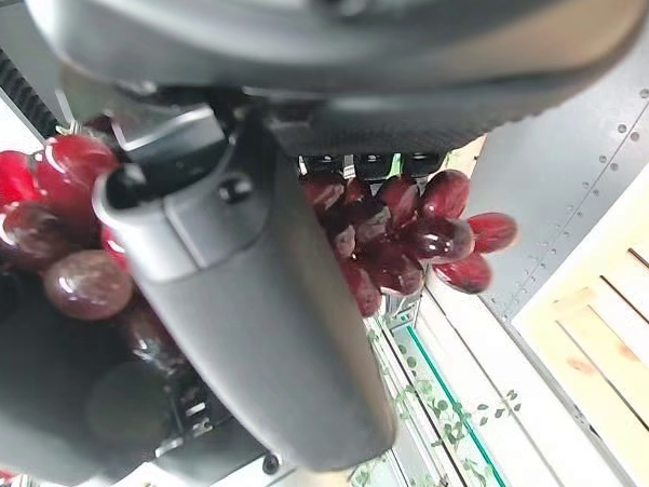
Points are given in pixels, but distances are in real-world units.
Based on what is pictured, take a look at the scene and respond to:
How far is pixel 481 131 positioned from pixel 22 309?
0.361 feet

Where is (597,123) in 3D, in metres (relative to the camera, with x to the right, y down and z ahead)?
(0.359, -0.158, 0.420)

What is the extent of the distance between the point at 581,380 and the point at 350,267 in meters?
0.540

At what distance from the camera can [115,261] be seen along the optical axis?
0.082 m

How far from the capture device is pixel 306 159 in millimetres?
109

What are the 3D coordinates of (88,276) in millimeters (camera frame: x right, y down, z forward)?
(-57, 8, 79)

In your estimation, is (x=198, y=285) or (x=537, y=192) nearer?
(x=198, y=285)

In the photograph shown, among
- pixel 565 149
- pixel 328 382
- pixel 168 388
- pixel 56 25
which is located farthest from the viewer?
pixel 565 149

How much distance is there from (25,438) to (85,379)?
0.62 inches

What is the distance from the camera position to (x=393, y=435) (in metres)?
0.090

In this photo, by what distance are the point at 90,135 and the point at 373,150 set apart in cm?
7.2

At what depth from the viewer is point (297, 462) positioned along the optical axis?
75 millimetres

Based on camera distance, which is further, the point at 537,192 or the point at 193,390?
the point at 537,192

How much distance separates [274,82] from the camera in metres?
0.048

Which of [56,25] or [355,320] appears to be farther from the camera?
[355,320]

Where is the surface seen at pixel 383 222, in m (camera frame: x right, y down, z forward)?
(0.022, -0.008, 0.119)

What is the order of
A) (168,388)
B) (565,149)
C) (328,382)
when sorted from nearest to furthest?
(328,382)
(168,388)
(565,149)

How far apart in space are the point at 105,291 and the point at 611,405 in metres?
0.622

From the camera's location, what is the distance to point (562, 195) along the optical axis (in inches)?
19.87

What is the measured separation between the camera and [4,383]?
2.66 inches

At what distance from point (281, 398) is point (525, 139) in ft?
2.003

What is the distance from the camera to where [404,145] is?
0.259 feet

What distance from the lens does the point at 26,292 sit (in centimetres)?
7.7
